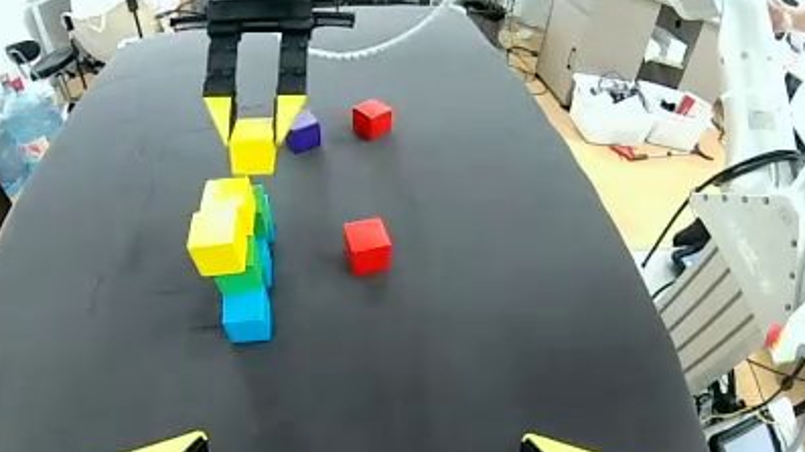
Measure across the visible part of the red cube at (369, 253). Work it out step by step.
Actual size ≈ 4.3 cm
Edges: (364, 219), (373, 273)
Size in pixels = √((373 - 364)² + (273 - 219)²) = 55 px
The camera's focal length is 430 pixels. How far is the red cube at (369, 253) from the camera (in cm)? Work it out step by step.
Depth = focal length · actual size / size in pixels = 430 · 4.3 / 55 = 33.6 cm
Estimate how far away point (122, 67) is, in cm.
59.8
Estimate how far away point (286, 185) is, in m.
0.404
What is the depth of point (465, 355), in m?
0.304
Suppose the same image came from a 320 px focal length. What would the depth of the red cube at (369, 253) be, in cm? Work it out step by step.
Depth = focal length · actual size / size in pixels = 320 · 4.3 / 55 = 25.0 cm
